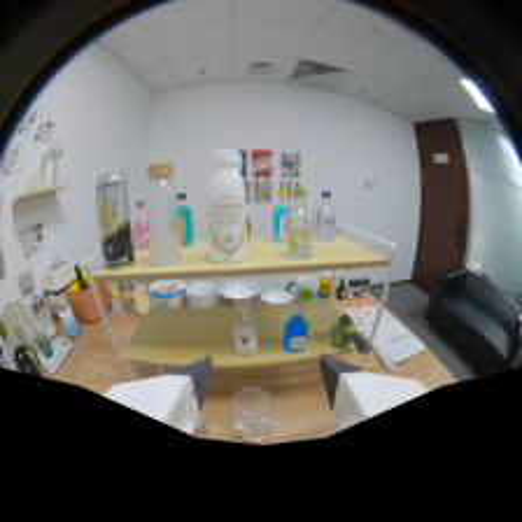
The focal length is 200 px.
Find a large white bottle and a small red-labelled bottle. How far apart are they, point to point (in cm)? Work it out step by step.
Large white bottle: pixel (227, 206), depth ~ 24.2 cm
Small red-labelled bottle: pixel (245, 336), depth ~ 30.8 cm
Gap in the image plane ~ 18.8 cm
Depth gap = 30.8 - 24.2 = 6.6 cm
Straight-line distance = sqrt(gap in the image plane**2 + depth gap**2) = sqrt(18.8**2 + 6.6**2) = 19.9 cm
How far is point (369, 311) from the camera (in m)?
0.712
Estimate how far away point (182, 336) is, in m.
0.369
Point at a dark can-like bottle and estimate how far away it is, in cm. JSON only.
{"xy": [113, 220], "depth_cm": 22.7}
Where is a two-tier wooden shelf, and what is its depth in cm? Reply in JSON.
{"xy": [262, 264], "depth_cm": 26.4}
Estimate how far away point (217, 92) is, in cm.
156.4
